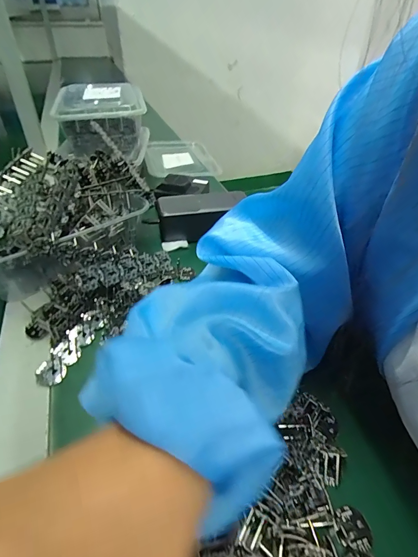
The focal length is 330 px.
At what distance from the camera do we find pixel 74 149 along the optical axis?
1.797 feet

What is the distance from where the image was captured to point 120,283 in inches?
14.13

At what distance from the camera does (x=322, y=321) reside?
0.250m

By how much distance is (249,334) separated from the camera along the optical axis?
19.7cm

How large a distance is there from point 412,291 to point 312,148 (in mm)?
108

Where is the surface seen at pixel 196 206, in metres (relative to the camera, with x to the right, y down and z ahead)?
(-0.018, -0.099, 0.453)

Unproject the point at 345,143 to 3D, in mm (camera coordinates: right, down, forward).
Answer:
(86, -85, 207)

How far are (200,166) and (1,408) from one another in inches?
21.43

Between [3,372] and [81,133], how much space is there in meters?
0.391

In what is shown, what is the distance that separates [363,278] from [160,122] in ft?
2.773

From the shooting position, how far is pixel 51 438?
256 mm

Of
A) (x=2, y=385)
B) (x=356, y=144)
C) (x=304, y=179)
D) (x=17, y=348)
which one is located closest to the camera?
(x=356, y=144)

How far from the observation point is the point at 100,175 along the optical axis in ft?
1.419

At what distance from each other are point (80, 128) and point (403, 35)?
0.475m

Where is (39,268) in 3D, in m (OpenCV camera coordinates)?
(-0.202, -0.012, 0.396)

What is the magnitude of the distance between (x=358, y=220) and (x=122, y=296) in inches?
9.69

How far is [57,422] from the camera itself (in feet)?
0.876

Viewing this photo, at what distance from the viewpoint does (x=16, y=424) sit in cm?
27.1

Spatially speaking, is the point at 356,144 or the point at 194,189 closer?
the point at 356,144

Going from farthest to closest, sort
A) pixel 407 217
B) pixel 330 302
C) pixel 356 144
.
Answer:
pixel 330 302, pixel 356 144, pixel 407 217

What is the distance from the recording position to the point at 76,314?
1.156 ft

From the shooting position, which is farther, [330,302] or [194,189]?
[194,189]

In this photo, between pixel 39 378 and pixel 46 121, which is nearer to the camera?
pixel 39 378
